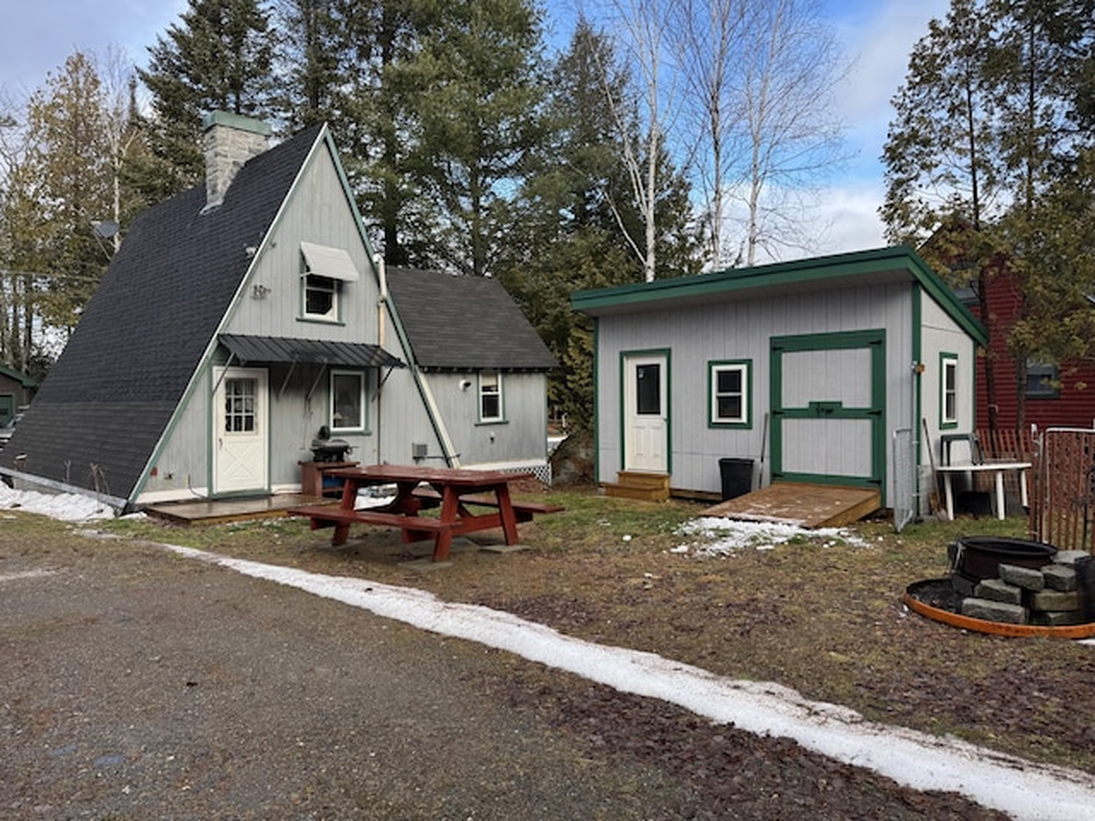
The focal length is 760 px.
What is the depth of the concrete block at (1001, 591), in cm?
517.2
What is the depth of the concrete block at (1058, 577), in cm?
499.2
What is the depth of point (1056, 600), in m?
4.96
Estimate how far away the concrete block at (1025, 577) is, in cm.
506.6
